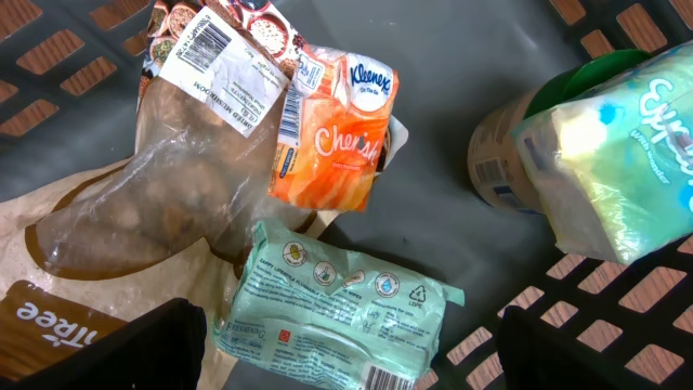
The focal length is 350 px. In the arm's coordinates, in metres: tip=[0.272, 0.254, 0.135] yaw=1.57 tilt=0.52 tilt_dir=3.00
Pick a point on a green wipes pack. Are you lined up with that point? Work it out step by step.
Green wipes pack: at (332, 323)
Where the gripper would land: (332, 270)
Error right in the picture: about 0.000 m
Error up in the picture: about -0.026 m
Picture right, in the arm's axes = (cos(yaw), sin(yaw)) = (cos(1.57), sin(1.57)) = (0.001, 1.000)
Picture up, in the arm's axes = (-sin(yaw), cos(yaw)) = (-1.000, 0.001)
Move = error right * picture right + error up * picture up = 0.000 * (0.001, 1.000) + (-0.026) * (-1.000, 0.001) = (0.026, 0.000) m
Goal = tip + move = (0.272, 0.254) + (0.026, 0.000) = (0.298, 0.254) m
Distance to move = sqrt(0.026^2 + 0.000^2) = 0.026 m
Lined up (within 0.02 m)? 0.026 >= 0.02, so no
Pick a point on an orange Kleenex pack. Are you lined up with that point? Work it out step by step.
Orange Kleenex pack: at (342, 91)
Where the gripper would land: (332, 270)
Error right in the picture: about 0.002 m
Error up in the picture: about 0.083 m
Picture right, in the arm's axes = (cos(yaw), sin(yaw)) = (cos(1.57), sin(1.57)) = (0.001, 1.000)
Picture up, in the arm's axes = (-sin(yaw), cos(yaw)) = (-1.000, 0.001)
Move = error right * picture right + error up * picture up = 0.002 * (0.001, 1.000) + 0.083 * (-1.000, 0.001) = (-0.083, 0.002) m
Goal = tip + move = (0.272, 0.254) + (-0.083, 0.002) = (0.189, 0.256) m
Distance to move = sqrt((-0.083)^2 + 0.002^2) = 0.083 m
Lined up (within 0.02 m)? 0.083 >= 0.02, so no
